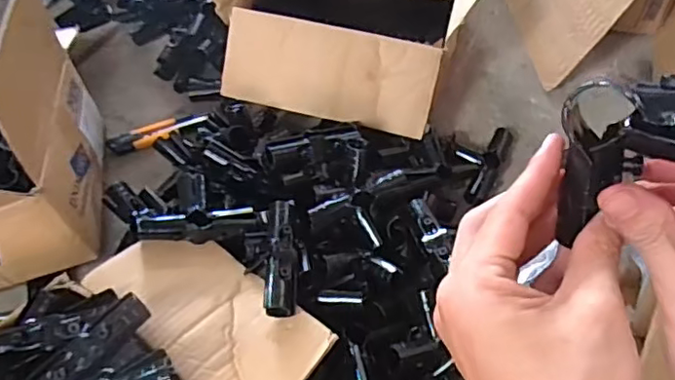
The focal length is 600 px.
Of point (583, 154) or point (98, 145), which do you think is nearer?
point (583, 154)

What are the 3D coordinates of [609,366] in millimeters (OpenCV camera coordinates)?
(102, 66, 216)

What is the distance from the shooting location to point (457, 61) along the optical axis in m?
1.02

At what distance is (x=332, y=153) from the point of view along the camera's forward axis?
776 mm

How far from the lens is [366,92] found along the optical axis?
869 millimetres

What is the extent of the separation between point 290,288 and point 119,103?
512 millimetres

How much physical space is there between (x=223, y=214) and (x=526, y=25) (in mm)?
647

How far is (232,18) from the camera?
864 millimetres

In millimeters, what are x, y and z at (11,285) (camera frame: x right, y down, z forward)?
(-408, 119, 805)

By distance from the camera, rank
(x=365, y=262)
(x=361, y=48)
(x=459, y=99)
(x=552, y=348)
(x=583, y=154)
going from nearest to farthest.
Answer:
(x=552, y=348) < (x=583, y=154) < (x=365, y=262) < (x=361, y=48) < (x=459, y=99)

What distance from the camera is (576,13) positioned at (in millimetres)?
908

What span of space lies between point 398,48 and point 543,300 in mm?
652

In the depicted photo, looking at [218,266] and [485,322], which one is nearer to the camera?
[485,322]

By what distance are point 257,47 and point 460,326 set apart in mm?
701

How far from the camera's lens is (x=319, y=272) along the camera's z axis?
690mm

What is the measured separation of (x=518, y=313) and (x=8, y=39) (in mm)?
652

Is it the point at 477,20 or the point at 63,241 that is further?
the point at 477,20

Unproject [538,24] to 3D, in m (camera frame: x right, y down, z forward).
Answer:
(0.350, -0.287, 0.999)

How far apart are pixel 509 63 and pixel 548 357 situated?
86.8 centimetres

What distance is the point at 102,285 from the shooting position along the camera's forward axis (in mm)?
680

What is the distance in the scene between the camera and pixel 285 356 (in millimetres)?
637

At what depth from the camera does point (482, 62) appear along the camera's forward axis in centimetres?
101.7

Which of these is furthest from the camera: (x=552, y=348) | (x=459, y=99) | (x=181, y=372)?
(x=459, y=99)
